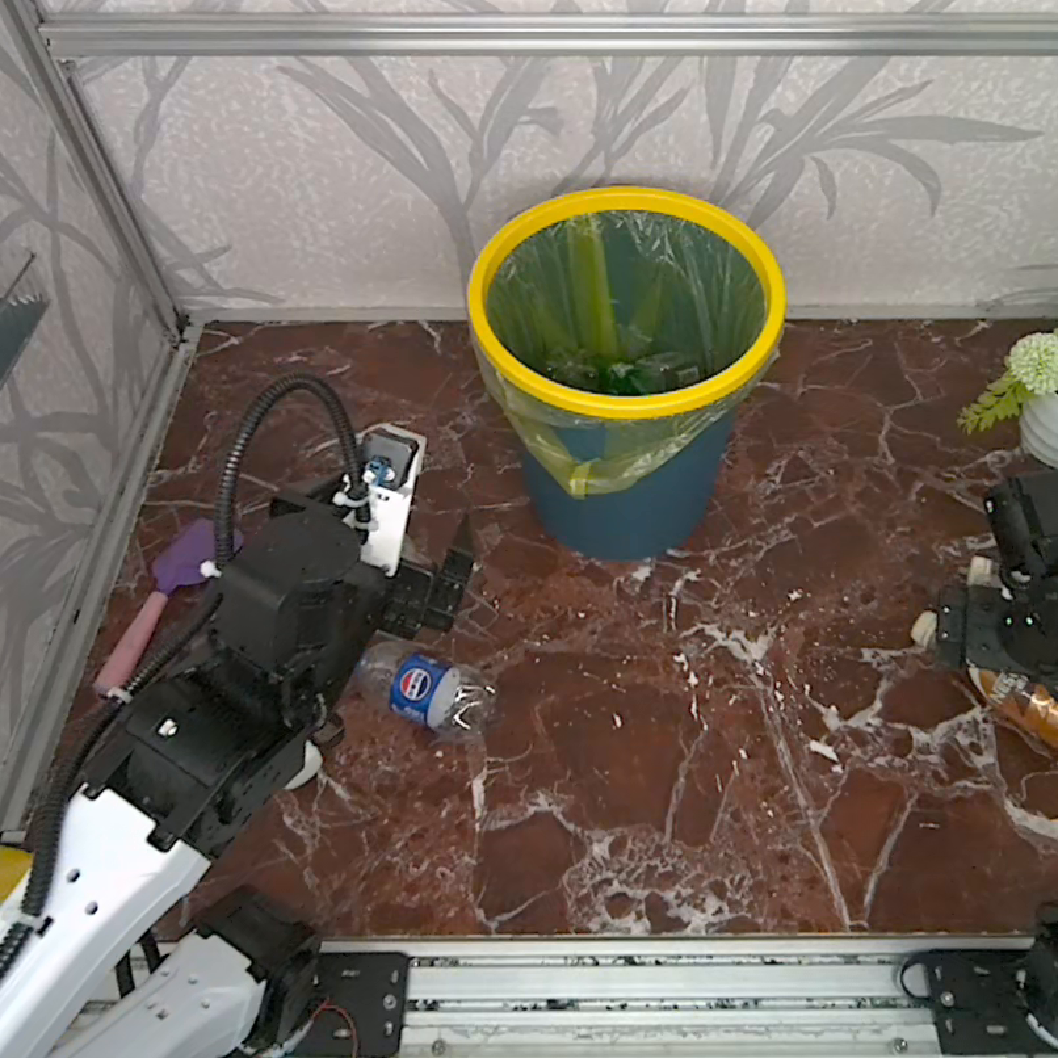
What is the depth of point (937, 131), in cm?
108.6
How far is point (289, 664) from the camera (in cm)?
51.4
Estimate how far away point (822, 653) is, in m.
0.95
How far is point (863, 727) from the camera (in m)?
0.90
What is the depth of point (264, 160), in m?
1.11
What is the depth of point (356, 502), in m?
0.57
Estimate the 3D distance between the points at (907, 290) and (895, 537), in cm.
38.7
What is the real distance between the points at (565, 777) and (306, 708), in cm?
38.8
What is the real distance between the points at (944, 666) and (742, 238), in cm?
40.8
